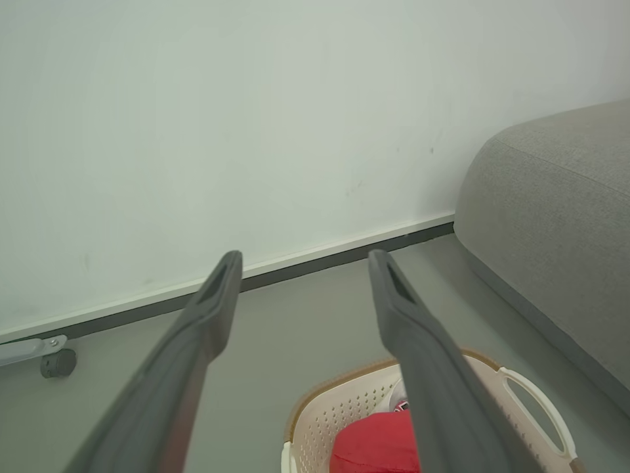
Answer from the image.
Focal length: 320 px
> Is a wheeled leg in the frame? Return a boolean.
true
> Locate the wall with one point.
<210, 131>
